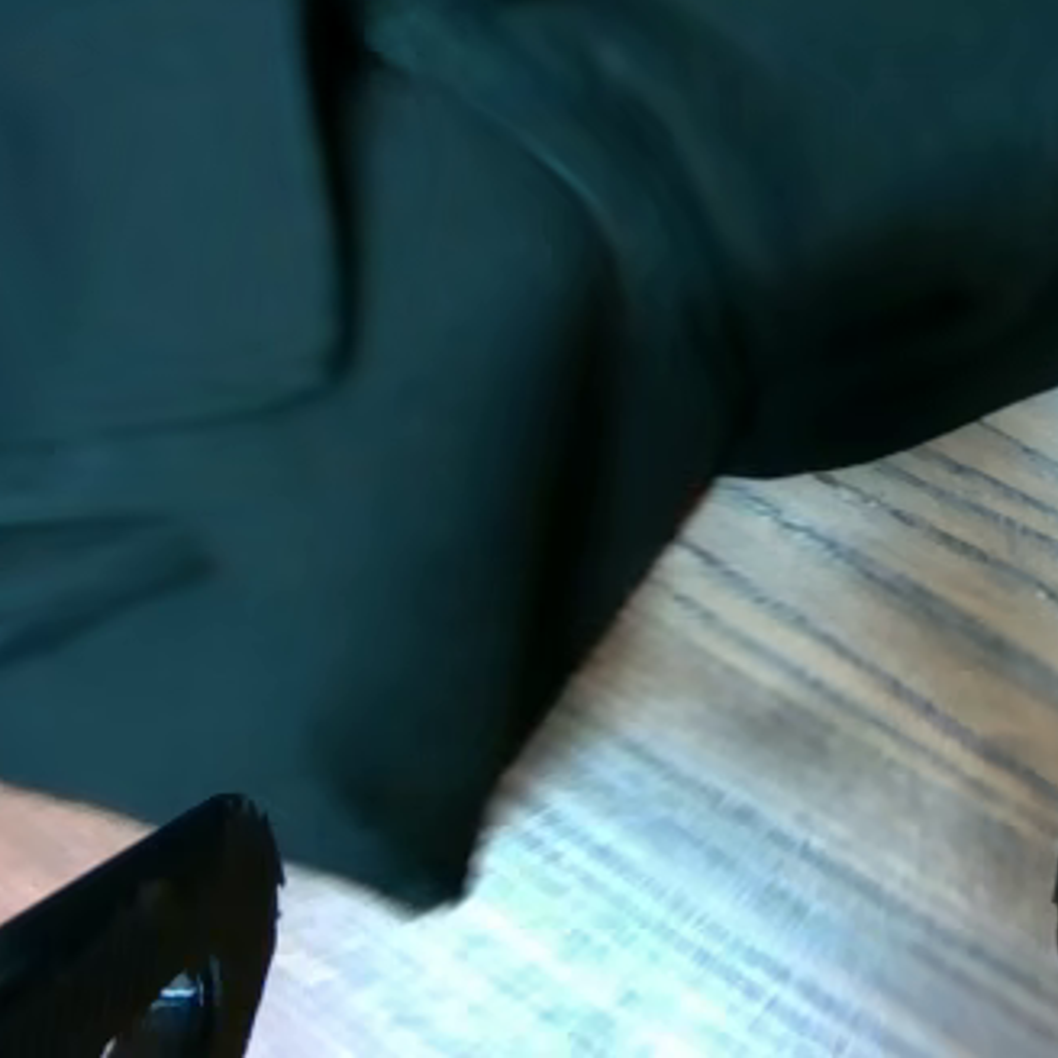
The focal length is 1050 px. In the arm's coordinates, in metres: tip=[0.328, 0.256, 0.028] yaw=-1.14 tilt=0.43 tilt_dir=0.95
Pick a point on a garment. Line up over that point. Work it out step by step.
Garment: pixel (327, 233)
Spot straight below the gripper: (731, 737)
Error right in the image ~ -0.053 m
Error up in the image ~ 0.063 m
Image right, in the arm's axes = (cos(yaw), sin(yaw)) = (cos(-1.14), sin(-1.14)) = (0.418, -0.909)
Image up, in the arm's axes = (-sin(yaw), cos(yaw)) = (0.909, 0.418)
Move = error right * image right + error up * image up = -0.053 * (0.418, -0.909) + 0.063 * (0.909, 0.418) = (0.035, 0.075) m
New position = tip + move = (0.328, 0.256) + (0.035, 0.075) = (0.363, 0.331) m
Length of the move = sqrt(0.035**2 + 0.075**2) = 0.083 m
Lined up already (within 0.02 m)? 0.083 >= 0.02, so no
